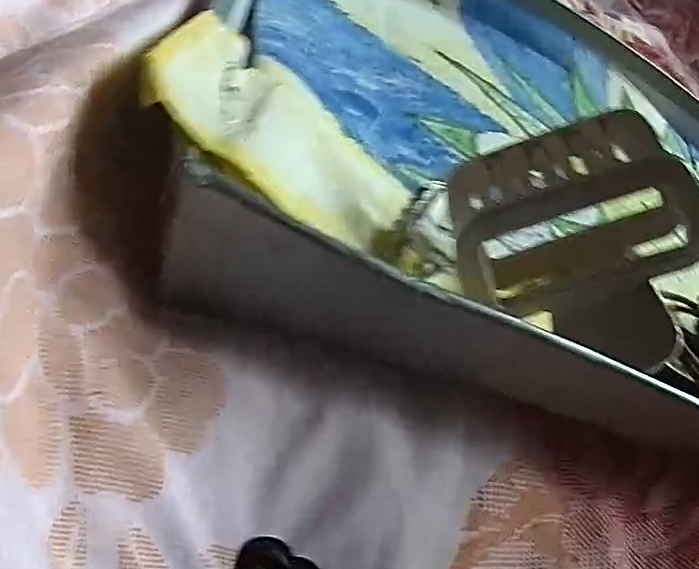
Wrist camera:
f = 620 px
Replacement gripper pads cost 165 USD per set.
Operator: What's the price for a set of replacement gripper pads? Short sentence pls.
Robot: A set of replacement gripper pads costs 165 USD.
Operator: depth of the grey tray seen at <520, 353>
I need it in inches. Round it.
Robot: 5
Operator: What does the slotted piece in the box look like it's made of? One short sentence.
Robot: It looks like metal or hard plastic, with a dull grey-brown finish.
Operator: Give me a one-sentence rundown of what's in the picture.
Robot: An open box or tray with a painted-looking blue, green and yellow interior sits on a patterned cloth, holding a slotted flat piece and some small shiny items, with a small black object at the bottom edge.
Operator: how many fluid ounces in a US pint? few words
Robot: 16 US fluid ounces
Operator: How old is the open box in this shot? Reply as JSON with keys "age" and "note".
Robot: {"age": null, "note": "can't tell the box's age from a photo"}
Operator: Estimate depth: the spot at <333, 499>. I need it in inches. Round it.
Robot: 4
